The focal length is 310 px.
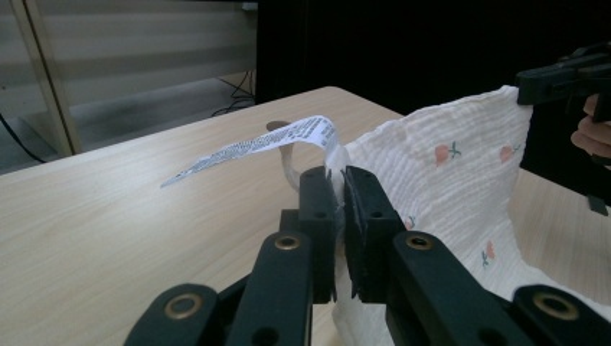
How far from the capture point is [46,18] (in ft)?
3.49

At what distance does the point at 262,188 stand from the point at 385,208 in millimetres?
301

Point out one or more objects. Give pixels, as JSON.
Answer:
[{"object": "printed care label", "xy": [274, 144]}]

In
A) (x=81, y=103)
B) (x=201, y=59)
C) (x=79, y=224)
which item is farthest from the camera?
(x=201, y=59)

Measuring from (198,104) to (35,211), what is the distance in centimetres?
177.9

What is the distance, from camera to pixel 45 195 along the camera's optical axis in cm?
31.2

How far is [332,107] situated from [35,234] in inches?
18.84

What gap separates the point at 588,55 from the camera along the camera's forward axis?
0.883 feet

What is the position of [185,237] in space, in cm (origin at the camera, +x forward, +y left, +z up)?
(29.7, 11.5, -6.1)

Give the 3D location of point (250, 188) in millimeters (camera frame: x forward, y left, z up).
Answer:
(371, 66, -18)

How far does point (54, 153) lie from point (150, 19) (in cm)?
70.3

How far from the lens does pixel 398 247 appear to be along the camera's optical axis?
71 mm

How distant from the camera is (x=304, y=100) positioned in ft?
2.01

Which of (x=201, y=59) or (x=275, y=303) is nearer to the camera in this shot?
(x=275, y=303)

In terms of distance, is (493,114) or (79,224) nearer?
(493,114)

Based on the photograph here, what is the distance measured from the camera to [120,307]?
234 millimetres

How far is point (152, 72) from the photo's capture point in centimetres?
145.6

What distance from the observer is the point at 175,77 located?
1566 millimetres
